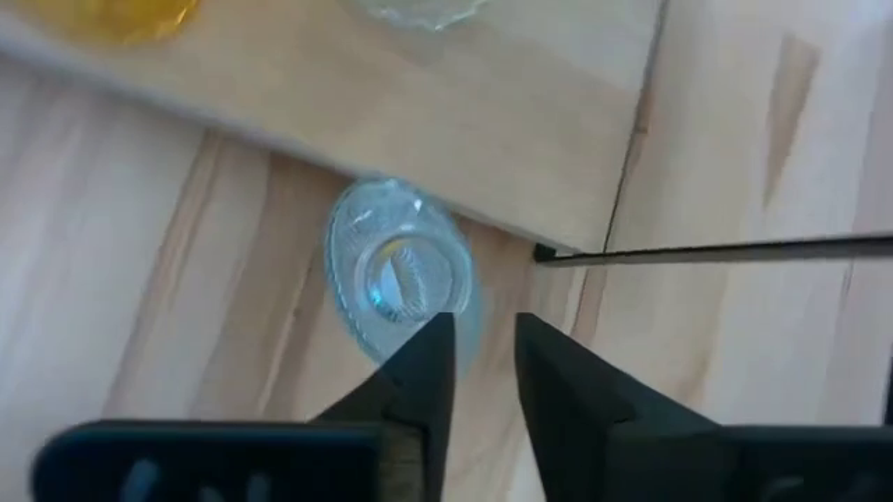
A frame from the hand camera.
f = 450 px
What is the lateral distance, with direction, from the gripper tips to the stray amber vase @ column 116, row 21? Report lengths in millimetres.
116mm left.
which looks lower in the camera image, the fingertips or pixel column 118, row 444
Pixel column 118, row 444.
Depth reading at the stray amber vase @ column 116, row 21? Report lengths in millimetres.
141mm.
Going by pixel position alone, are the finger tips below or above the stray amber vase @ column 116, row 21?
Below.
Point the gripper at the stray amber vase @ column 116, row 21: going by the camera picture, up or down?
Up.
